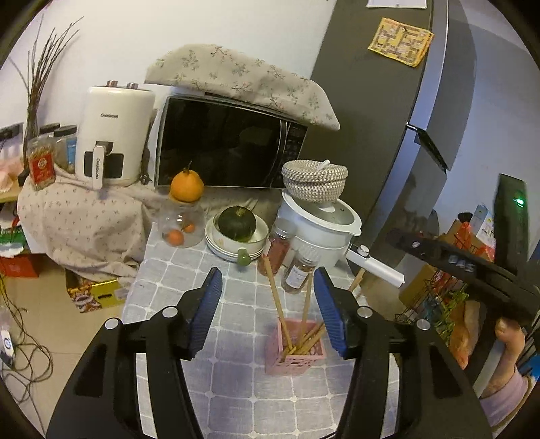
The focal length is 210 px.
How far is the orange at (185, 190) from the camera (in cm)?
48.8
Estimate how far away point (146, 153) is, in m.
0.548
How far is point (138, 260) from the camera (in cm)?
57.4
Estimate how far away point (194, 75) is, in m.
0.362
